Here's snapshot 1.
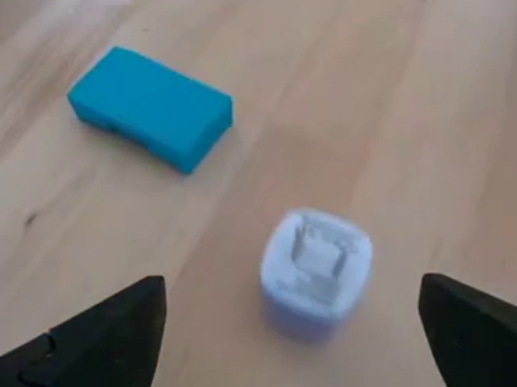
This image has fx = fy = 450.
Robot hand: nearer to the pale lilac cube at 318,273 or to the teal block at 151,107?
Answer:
That's the pale lilac cube.
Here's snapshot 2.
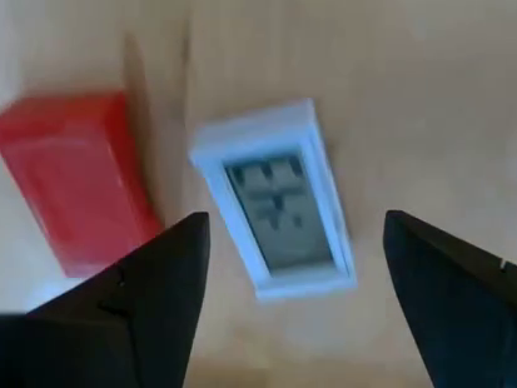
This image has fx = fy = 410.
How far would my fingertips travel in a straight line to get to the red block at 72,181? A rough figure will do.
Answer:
7 cm from the fingertips.
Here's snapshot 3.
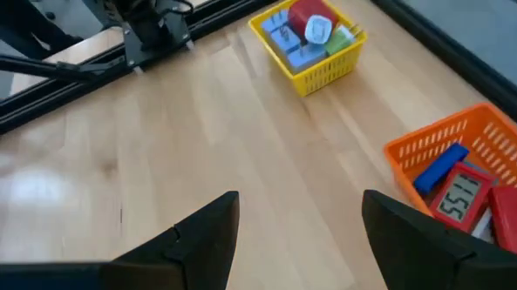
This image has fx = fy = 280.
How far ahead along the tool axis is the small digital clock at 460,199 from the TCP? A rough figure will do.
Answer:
Approx. 13 cm.
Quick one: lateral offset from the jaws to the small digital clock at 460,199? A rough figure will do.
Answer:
Close to 16 cm right.
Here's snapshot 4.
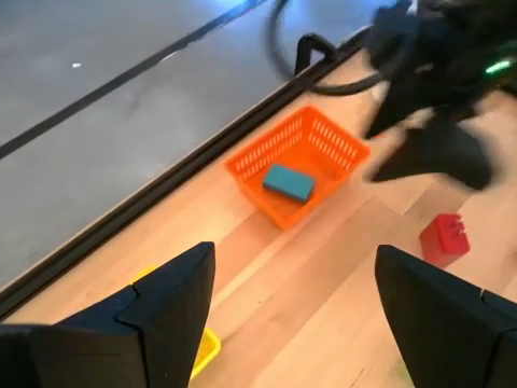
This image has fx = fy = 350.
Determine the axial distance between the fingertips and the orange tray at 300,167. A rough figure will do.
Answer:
Approximately 38 cm.
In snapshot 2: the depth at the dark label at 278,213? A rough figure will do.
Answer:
12 cm from the camera.
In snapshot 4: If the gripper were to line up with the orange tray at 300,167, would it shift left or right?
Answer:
Pretty sure it's right.
